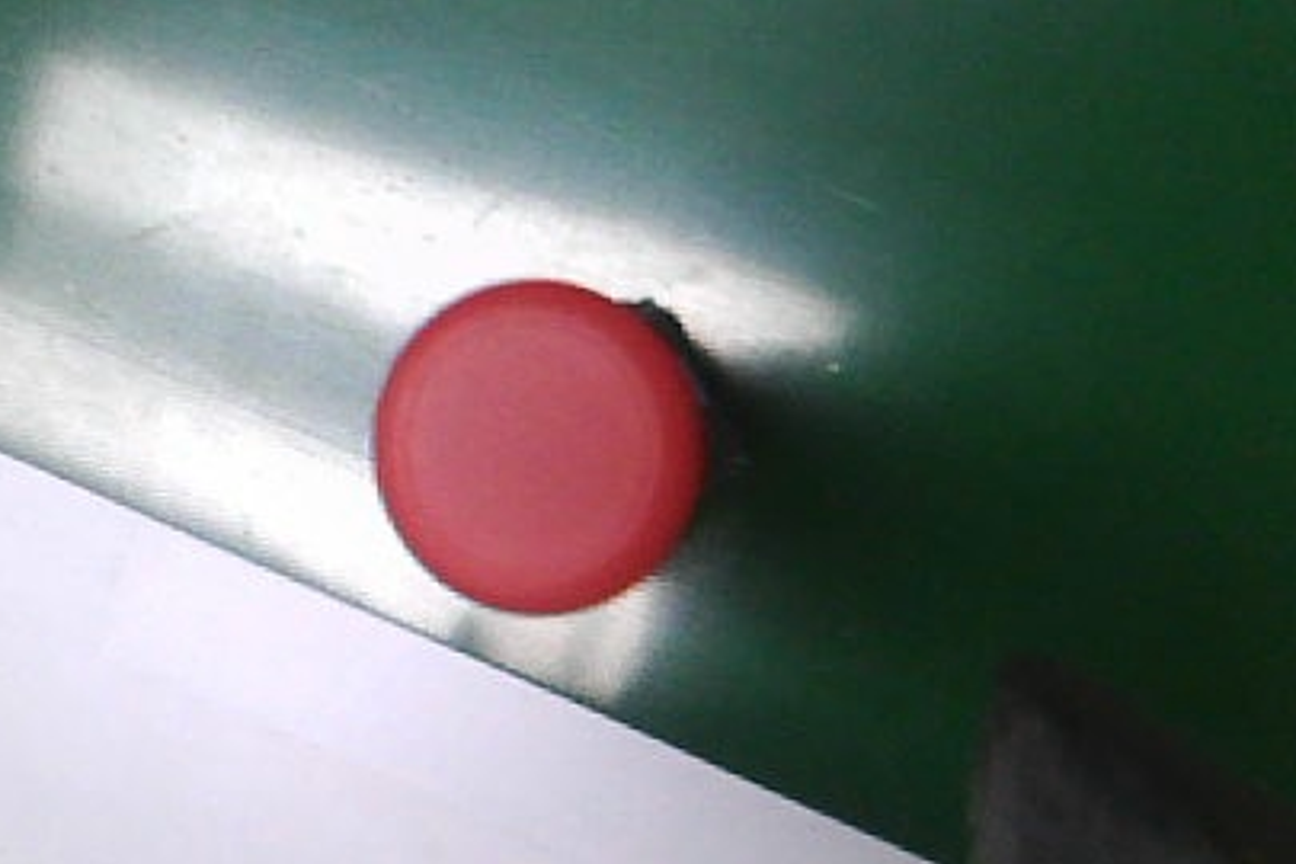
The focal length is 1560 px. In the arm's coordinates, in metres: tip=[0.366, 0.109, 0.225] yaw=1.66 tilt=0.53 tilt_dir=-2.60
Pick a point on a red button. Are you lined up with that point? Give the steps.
Red button: pixel (536, 414)
Spot straight below the gripper: (670, 659)
Offset right in the picture ≈ -0.001 m
Offset up in the picture ≈ 0.031 m
Picture right, in the arm's axes = (cos(yaw), sin(yaw)) = (cos(1.66), sin(1.66)) = (-0.089, 0.996)
Picture up, in the arm's axes = (-sin(yaw), cos(yaw)) = (-0.996, -0.089)
Move = offset right × picture right + offset up × picture up = -0.001 × (-0.089, 0.996) + 0.031 × (-0.996, -0.089) = (-0.031, -0.004) m
New position = tip + move = (0.366, 0.109) + (-0.031, -0.004) = (0.335, 0.105) m
Distance to move = √((-0.031)² + (-0.004)²) = 0.031 m
Lined up (within 0.02 m)? 0.031 ≥ 0.02, so no
